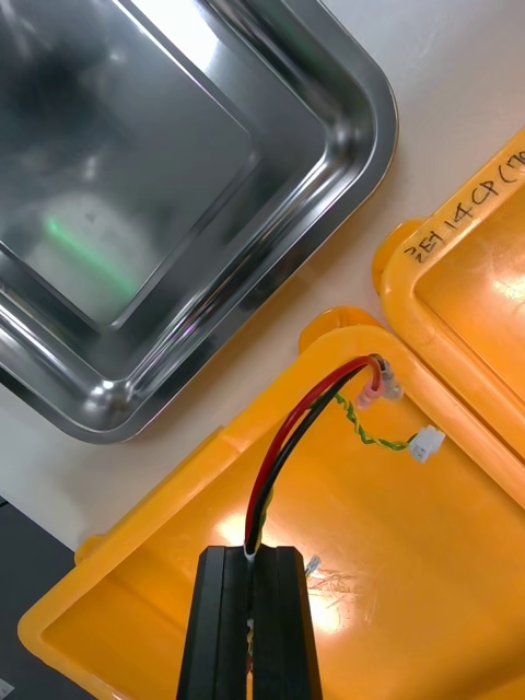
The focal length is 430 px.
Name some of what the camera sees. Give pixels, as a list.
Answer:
- thin red-and-black cable [291, 438]

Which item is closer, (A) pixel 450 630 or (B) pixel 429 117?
(B) pixel 429 117

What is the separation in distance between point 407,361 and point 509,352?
0.101 m

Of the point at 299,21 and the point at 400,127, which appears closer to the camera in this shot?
the point at 299,21

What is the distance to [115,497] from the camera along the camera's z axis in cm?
31.6

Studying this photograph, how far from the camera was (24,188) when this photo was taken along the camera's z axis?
0.247 m

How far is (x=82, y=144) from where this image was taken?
236mm

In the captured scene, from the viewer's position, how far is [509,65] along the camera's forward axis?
20.7 cm

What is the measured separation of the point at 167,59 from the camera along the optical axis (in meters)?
0.218

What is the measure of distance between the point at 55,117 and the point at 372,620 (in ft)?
1.314

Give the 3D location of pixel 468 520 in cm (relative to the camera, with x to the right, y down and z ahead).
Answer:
(14.6, 11.6, 29.0)

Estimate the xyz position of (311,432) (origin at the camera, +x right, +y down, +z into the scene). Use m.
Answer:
(0.038, 0.054, 0.281)

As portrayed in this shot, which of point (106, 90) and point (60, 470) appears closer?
point (106, 90)

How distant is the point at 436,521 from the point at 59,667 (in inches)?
10.75

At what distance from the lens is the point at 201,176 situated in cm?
23.6

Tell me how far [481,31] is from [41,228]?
25.3cm

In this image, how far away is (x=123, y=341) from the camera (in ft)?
0.896

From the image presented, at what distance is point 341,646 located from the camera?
34.0 cm
